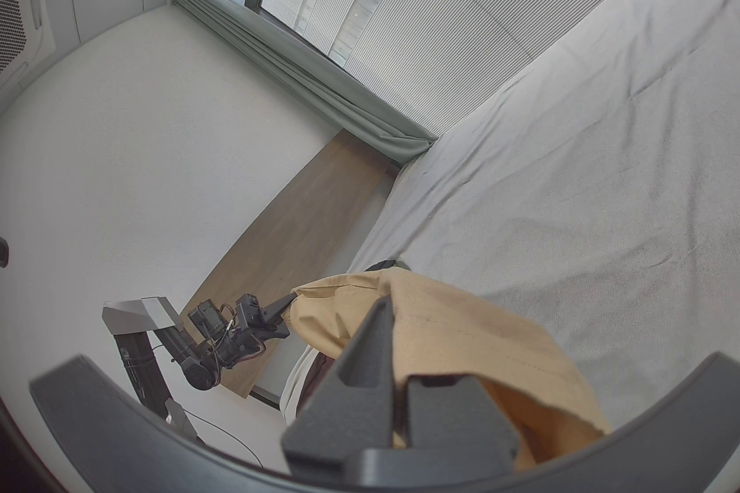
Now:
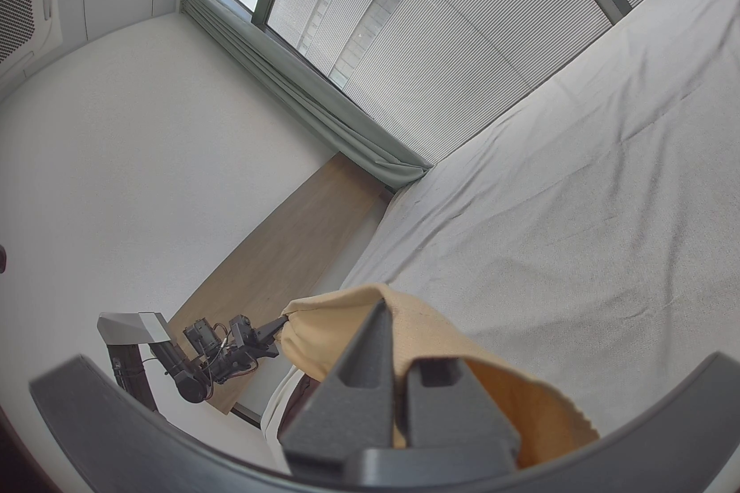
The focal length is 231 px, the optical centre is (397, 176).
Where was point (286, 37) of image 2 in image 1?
[282, 18]
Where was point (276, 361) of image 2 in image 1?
[289, 341]
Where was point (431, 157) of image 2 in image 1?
[436, 129]
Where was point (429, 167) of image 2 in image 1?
[434, 139]
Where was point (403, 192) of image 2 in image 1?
[409, 165]
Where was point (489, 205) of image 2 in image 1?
[499, 168]
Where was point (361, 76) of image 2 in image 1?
[361, 50]
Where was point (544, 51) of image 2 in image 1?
[547, 16]
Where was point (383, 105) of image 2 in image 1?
[385, 79]
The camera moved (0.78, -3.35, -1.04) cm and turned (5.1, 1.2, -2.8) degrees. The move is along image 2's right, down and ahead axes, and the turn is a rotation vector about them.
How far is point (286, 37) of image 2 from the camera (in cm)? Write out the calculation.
Same point in image 1: (282, 18)
Lens distortion: too large to triangulate
Depth by eye ≈ 137.4 cm
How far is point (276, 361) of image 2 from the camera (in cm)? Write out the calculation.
Same point in image 1: (289, 341)
Lens distortion: too large to triangulate
Depth by eye ≈ 70.7 cm
